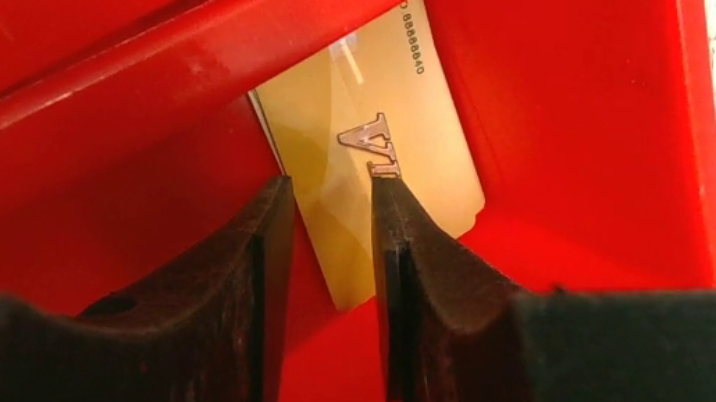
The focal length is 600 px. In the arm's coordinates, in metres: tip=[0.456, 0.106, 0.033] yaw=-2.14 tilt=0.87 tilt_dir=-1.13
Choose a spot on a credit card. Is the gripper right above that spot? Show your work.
Credit card: pixel (359, 118)
Where the gripper would land: (313, 177)
Gap right in the image ≈ 0.013 m
Gap up in the image ≈ 0.014 m
Image right, in the arm's axes = (cos(yaw), sin(yaw)) = (cos(-2.14), sin(-2.14)) = (-0.539, -0.842)
Image up, in the arm's axes = (-sin(yaw), cos(yaw)) = (0.842, -0.539)
Move = gap right × image right + gap up × image up = 0.013 × (-0.539, -0.842) + 0.014 × (0.842, -0.539) = (0.005, -0.018) m
New position = tip + move = (0.456, 0.106) + (0.005, -0.018) = (0.461, 0.088) m
Distance to move = √(0.005² + (-0.018)²) = 0.019 m
Lined up (within 0.02 m)? 0.019 < 0.02, so yes
